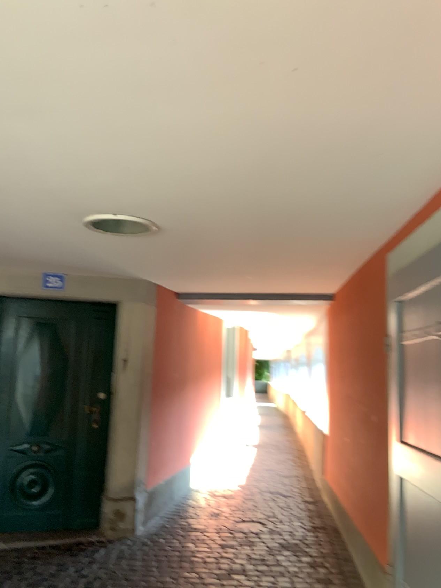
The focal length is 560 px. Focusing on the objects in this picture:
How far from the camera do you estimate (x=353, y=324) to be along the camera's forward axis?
4.00 metres

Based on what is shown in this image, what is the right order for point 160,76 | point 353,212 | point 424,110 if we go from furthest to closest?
point 353,212 → point 424,110 → point 160,76

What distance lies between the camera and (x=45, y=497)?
14.4 ft

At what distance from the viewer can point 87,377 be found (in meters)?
4.64

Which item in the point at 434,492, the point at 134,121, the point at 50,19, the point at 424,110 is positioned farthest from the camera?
the point at 434,492

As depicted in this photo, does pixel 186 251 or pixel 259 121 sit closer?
pixel 259 121

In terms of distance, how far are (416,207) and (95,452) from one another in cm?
331

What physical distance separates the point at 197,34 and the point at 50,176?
1.14 metres

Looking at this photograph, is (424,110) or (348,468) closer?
(424,110)

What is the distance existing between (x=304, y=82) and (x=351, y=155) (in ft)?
1.73

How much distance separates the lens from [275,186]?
229 cm

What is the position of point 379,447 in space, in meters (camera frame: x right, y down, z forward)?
(0.99, 0.95, 3.43)

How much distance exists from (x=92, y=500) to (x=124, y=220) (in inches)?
106

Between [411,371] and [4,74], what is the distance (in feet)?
6.78

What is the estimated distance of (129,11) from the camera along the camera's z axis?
3.98 feet

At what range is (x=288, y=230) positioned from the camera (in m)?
2.98

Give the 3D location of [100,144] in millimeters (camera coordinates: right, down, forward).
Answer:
(-410, -510, 1929)

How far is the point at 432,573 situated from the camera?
7.19ft

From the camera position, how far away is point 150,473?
195 inches

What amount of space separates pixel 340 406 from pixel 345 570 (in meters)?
1.14

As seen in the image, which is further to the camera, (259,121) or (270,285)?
(270,285)

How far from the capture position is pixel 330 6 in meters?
1.18

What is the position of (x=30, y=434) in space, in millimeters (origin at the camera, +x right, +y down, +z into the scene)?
(-1520, 1123, 4450)
